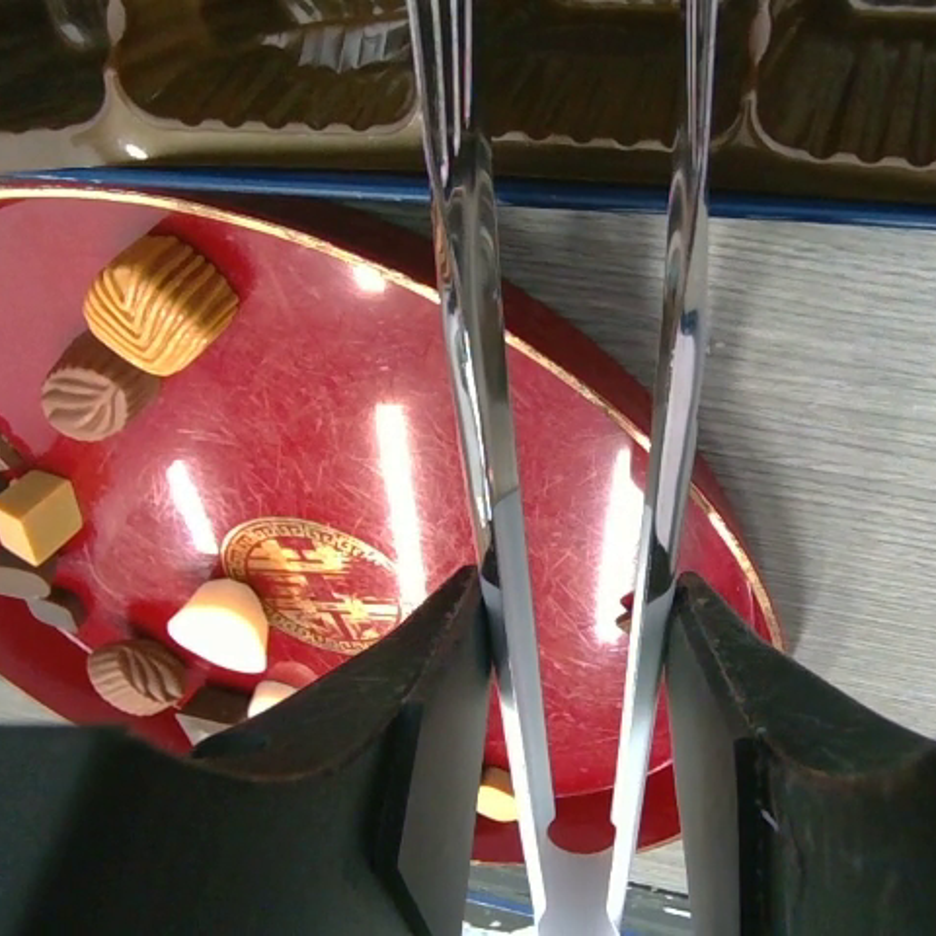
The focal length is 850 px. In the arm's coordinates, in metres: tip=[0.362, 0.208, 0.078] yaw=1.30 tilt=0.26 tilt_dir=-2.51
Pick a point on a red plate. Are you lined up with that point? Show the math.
Red plate: at (295, 429)
Spot straight below the gripper: (626, 405)
Offset right in the image ≈ -0.093 m
Offset up in the image ≈ -0.029 m
Image right, in the arm's axes = (cos(yaw), sin(yaw)) = (cos(1.30), sin(1.30)) = (0.267, 0.964)
Image up, in the arm's axes = (-sin(yaw), cos(yaw)) = (-0.964, 0.267)
Move = offset right * image right + offset up * image up = -0.093 * (0.267, 0.964) + (-0.029) * (-0.964, 0.267) = (0.003, -0.097) m
Goal = tip + move = (0.362, 0.208) + (0.003, -0.097) = (0.365, 0.111) m
Length of the move = sqrt(0.003^2 + (-0.097)^2) = 0.097 m
Lined up (within 0.02 m)? 0.097 >= 0.02, so no
